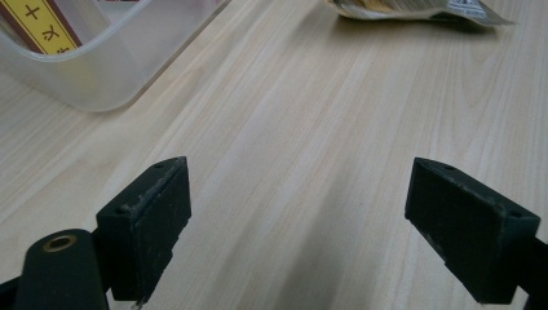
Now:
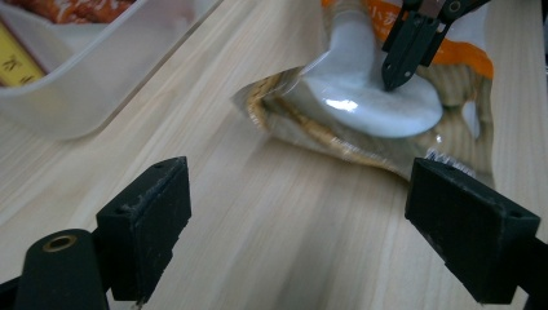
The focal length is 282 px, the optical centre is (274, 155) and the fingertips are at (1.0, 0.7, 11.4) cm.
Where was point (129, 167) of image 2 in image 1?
[158, 141]
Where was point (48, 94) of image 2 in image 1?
[83, 65]
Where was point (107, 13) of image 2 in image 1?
out of view
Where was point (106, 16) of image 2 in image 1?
out of view
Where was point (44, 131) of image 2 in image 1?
[77, 103]
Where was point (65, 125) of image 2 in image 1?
[96, 99]
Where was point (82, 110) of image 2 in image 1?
[114, 83]
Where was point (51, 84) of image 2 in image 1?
[86, 54]
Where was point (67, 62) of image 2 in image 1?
[104, 33]
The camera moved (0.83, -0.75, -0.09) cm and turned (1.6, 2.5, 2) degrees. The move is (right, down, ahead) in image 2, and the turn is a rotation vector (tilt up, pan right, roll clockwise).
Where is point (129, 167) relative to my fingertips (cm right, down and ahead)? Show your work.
Same point in image 1: (158, 141)
Lens distortion: small
Without the rotation = (158, 141) rotated by (-1.6, -2.5, -2) degrees = (143, 153)
Parallax in x = 143 − 129 = 14 px
Pixels from centre = 143 − 274 = -131 px
Depth = (focal length × move right − pixels from centre × move ahead) ÷ parallax = (282 × 0.83 − (-131) × (-0.09)) ÷ 14 = (234.06 − 11.79) ÷ 14 = 222.27 ÷ 14 = 15.9 cm
Right of the camera = (x − centre x) × depth ÷ focal length = (129 − 274) × 15.9 ÷ 282 = -8.2 cm
Down from the camera = (y − centre y) × depth ÷ focal length = (167 − 155) × 15.9 ÷ 282 = 0.7 cm
Offset = (right, down, depth) − fingertips = (-8.2, 0.7, 15.9) − (1.0, 0.7, 11.4) = (-9.2, 0.0, 4.5) cm
Would the fingertips close on that exact spot? no
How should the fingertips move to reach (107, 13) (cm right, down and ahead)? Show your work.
Same point in image 1: out of view, so can't triangulate
Estimated depth ≈ 21.0 cm
Right of the camera = (x − centre x) × depth ÷ focal length = (107 − 274) × 21.0 ÷ 282 = -12.4 cm
Down from the camera = (y − centre y) × depth ÷ focal length = (13 − 155) × 21.0 ÷ 282 = -10.6 cm
Offset = (right, down, depth) − fingertips = (-12.4, -10.6, 21.0) − (1.0, 0.7, 11.4) = (-13.4, -11.3, 9.6) cm
Would the fingertips close on that exact spot? no
